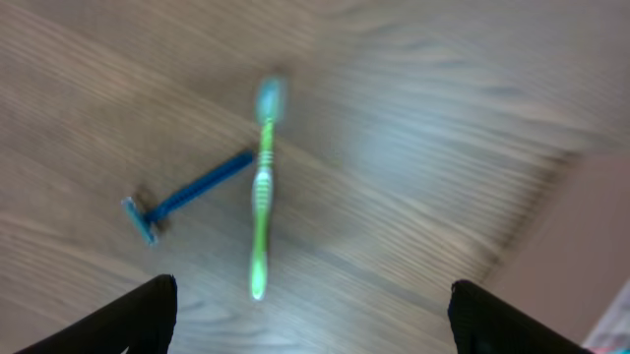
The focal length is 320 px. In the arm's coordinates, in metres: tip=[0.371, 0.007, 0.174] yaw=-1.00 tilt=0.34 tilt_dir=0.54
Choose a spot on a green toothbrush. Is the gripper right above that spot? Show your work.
Green toothbrush: pixel (262, 187)
Going straight down, the gripper lands at: (312, 193)
Offset right in the picture ≈ -0.043 m
Offset up in the picture ≈ 0.006 m
Picture right, in the arm's axes = (cos(yaw), sin(yaw)) = (cos(-1.00), sin(-1.00)) = (0.540, -0.841)
Picture up, in the arm's axes = (-sin(yaw), cos(yaw)) = (0.841, 0.540)
Move = offset right × picture right + offset up × picture up = -0.043 × (0.540, -0.841) + 0.006 × (0.841, 0.540) = (-0.018, 0.039) m
New position = tip + move = (0.371, 0.007) + (-0.018, 0.039) = (0.353, 0.046) m
Length of the move = √((-0.018)² + 0.039²) = 0.043 m
Lined up (within 0.02 m)? 0.043 ≥ 0.02, so no
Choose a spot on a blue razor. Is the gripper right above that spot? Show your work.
Blue razor: pixel (187, 197)
Going straight down, the gripper lands at: (312, 193)
Offset right in the picture ≈ -0.105 m
Offset up in the picture ≈ -0.003 m
Picture right, in the arm's axes = (cos(yaw), sin(yaw)) = (cos(-1.00), sin(-1.00)) = (0.540, -0.841)
Picture up, in the arm's axes = (-sin(yaw), cos(yaw)) = (0.841, 0.540)
Move = offset right × picture right + offset up × picture up = -0.105 × (0.540, -0.841) + (-0.003) × (0.841, 0.540) = (-0.059, 0.087) m
New position = tip + move = (0.371, 0.007) + (-0.059, 0.087) = (0.312, 0.094) m
Length of the move = √((-0.059)² + 0.087²) = 0.105 m
Lined up (within 0.02 m)? 0.105 ≥ 0.02, so no
